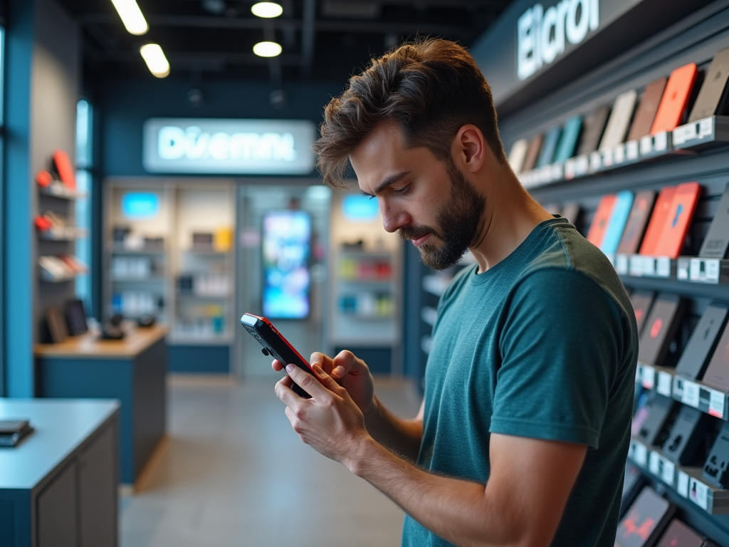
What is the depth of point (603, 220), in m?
3.09
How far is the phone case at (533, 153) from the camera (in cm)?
402.0
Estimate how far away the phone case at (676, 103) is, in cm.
245.1
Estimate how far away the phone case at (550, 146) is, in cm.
375.8
